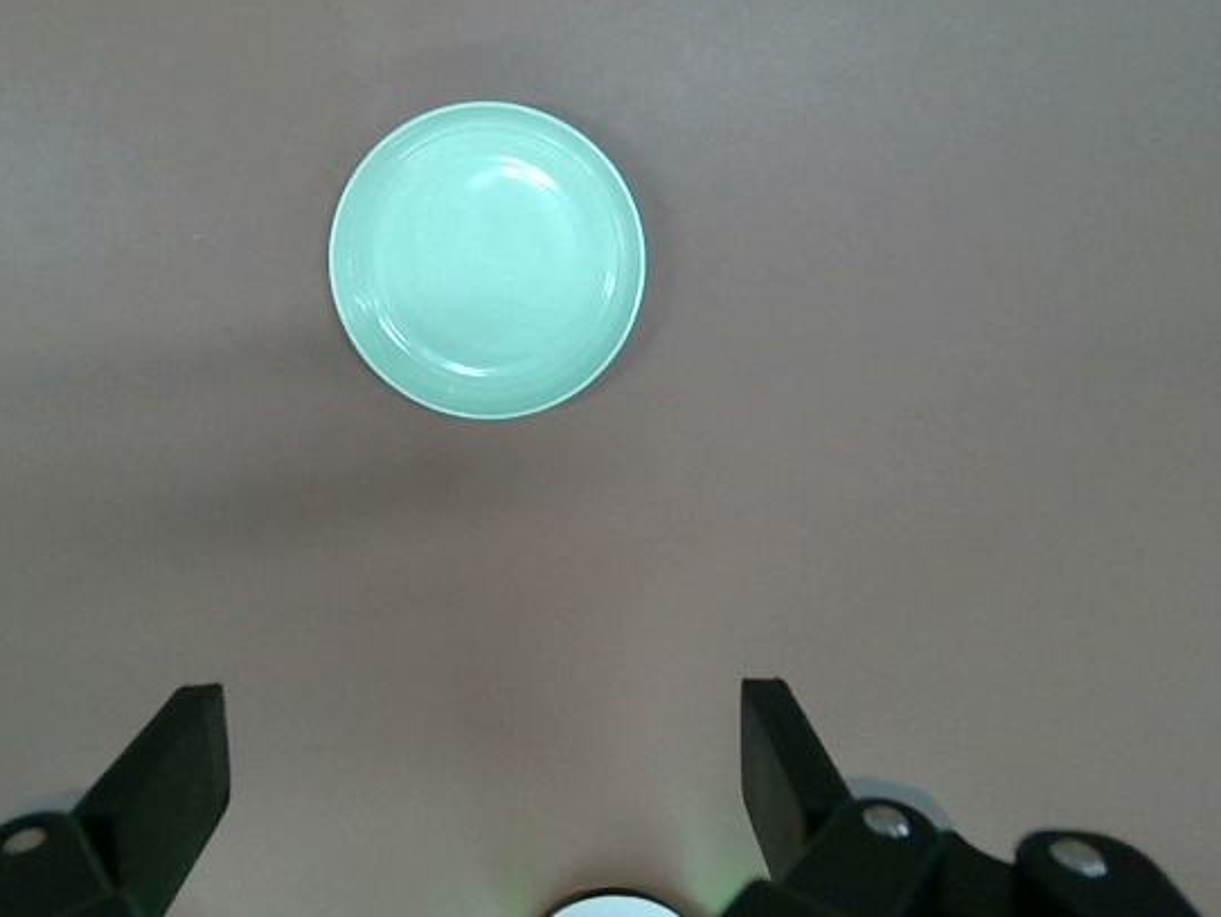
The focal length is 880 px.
The green plate at (487, 262) has a width of 19.9cm.
